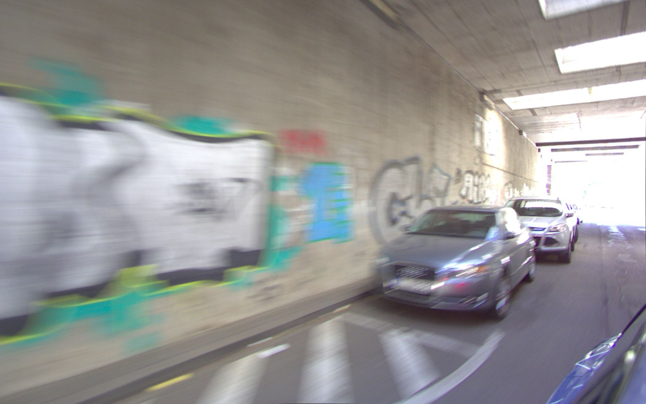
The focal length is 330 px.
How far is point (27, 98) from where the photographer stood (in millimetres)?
2403

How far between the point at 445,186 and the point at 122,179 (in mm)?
7901

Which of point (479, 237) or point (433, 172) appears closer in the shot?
point (479, 237)

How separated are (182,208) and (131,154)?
67 centimetres

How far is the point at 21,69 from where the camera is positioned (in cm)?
241

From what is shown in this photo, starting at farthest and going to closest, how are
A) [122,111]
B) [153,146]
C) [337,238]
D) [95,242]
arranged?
[337,238]
[153,146]
[122,111]
[95,242]

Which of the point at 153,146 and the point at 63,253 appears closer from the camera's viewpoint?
the point at 63,253

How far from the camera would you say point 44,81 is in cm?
251

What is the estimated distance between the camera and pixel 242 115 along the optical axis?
3.91 m

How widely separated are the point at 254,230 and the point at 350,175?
7.00 feet

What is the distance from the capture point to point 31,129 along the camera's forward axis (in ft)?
8.12

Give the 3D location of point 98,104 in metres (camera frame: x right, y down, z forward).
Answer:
(-1.84, -0.76, 2.80)

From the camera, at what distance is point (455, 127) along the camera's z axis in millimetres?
9572

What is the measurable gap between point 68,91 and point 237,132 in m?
1.60

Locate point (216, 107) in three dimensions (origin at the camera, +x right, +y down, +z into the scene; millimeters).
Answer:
(-1114, -957, 3657)

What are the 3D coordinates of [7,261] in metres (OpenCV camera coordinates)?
(-2.21, 0.43, 2.37)

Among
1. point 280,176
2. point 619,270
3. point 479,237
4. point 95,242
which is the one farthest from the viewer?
point 619,270

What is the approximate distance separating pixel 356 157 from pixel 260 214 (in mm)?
2295

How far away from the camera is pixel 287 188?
14.8ft

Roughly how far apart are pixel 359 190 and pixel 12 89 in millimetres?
4531

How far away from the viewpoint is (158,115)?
10.4 feet

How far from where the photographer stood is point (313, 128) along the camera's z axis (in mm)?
4885

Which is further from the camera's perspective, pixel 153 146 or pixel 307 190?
pixel 307 190
